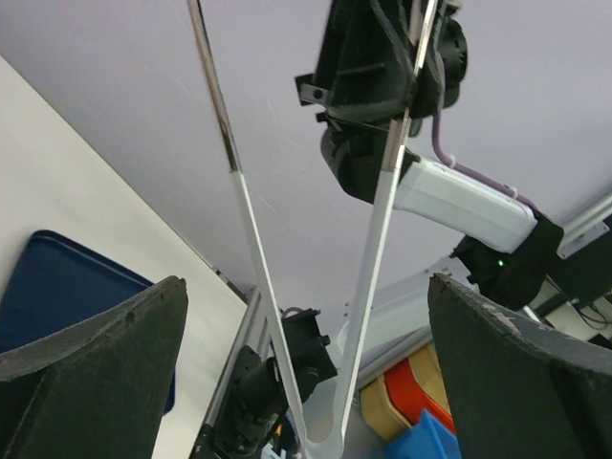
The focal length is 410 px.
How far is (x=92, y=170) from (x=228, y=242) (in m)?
0.274

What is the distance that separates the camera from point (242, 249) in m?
0.814

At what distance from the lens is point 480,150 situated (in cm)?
74.7

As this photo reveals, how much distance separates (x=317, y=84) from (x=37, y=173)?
0.440 meters

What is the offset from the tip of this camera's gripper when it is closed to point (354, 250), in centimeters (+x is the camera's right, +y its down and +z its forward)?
(9.4, 2.1, 66.1)

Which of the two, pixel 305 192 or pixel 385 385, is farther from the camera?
pixel 385 385

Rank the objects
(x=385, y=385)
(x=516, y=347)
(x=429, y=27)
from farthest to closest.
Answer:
(x=385, y=385) → (x=429, y=27) → (x=516, y=347)

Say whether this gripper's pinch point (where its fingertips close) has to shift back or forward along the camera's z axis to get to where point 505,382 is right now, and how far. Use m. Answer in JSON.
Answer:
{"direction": "back", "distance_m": 0.060}

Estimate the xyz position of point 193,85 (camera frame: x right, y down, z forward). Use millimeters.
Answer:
(-198, -253, 728)

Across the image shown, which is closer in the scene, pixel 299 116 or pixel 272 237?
pixel 299 116

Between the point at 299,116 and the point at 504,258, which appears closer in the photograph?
the point at 504,258

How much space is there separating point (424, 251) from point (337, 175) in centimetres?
49.9

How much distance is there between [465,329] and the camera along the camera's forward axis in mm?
111

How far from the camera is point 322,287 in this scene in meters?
0.836

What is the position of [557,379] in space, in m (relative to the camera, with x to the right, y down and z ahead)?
(0.044, 0.026, 0.070)

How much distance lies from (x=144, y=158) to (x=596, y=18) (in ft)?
2.666

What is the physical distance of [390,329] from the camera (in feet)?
1.624

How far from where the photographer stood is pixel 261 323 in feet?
2.449

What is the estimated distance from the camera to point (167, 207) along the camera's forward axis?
0.791 metres

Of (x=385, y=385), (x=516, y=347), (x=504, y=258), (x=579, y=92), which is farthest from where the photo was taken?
(x=385, y=385)

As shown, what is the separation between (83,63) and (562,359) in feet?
2.756

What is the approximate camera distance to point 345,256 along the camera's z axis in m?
0.815

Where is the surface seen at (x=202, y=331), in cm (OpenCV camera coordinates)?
(-14.7, 14.4, 58.6)

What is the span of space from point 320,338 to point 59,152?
455 mm

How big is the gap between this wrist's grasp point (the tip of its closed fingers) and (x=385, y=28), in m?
0.138

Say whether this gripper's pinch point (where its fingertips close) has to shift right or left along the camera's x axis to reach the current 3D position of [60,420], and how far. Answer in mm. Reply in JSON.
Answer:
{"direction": "left", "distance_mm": 44}

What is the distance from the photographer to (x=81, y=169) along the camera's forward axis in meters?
0.610
